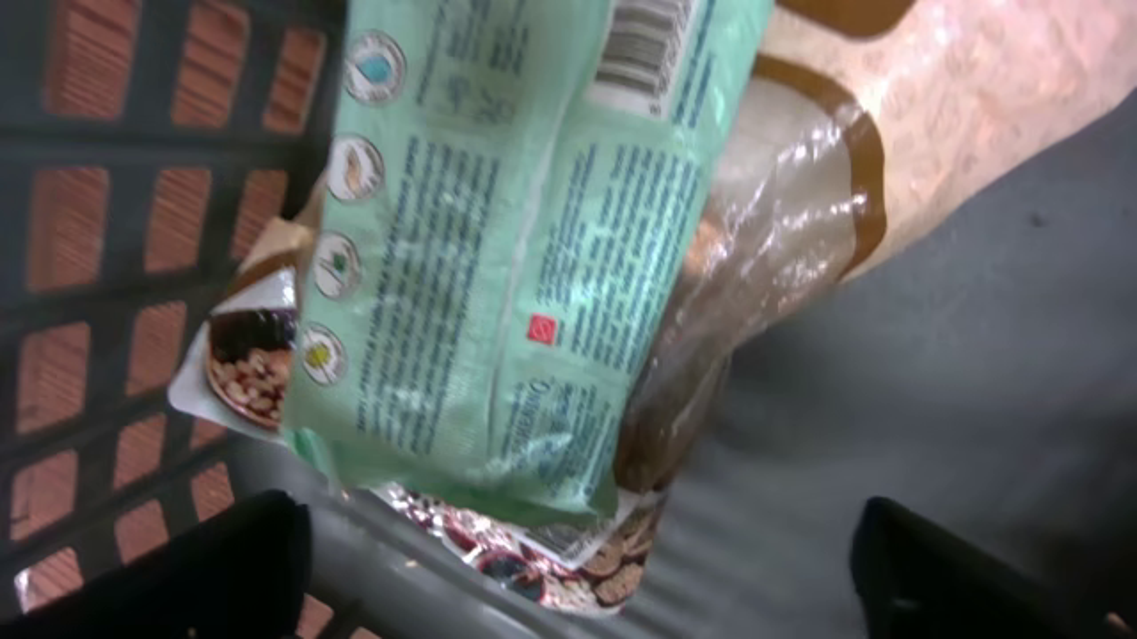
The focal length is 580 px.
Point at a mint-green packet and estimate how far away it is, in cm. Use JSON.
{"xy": [535, 118], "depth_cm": 9.7}
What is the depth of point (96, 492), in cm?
14.5
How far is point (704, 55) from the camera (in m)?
0.095
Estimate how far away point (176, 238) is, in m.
0.127
